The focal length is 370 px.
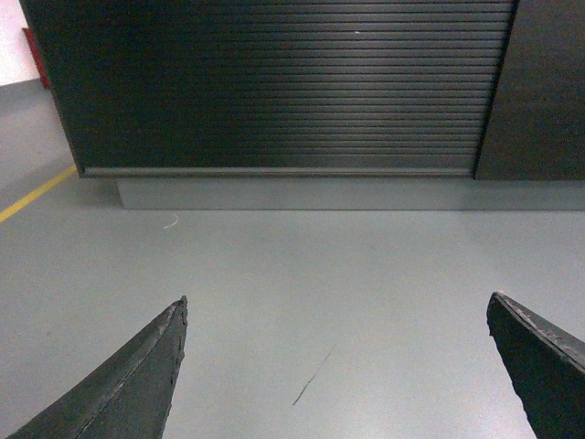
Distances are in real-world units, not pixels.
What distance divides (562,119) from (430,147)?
380mm

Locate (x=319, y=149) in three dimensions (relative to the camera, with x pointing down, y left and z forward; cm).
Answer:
(-24.9, -6.4, 118.1)

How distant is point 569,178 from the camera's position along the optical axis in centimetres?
118.2

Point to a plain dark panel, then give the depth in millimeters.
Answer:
(545, 86), 1046 millimeters

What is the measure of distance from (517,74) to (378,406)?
96.2 centimetres

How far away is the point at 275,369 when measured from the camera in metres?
0.760

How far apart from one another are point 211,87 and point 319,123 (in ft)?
1.116

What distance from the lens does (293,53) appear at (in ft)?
3.422

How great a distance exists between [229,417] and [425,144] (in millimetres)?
943

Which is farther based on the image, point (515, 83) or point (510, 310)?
point (515, 83)

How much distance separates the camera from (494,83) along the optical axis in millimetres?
1062

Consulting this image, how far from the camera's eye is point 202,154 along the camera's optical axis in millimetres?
1203

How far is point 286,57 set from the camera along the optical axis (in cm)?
104.8

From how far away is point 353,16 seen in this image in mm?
995

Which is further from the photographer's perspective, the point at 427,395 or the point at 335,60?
the point at 335,60

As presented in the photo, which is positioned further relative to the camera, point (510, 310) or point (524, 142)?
point (524, 142)

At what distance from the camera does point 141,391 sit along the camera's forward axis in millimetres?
80

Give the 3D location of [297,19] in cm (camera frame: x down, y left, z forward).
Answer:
(-56.7, 0.6, 100.0)
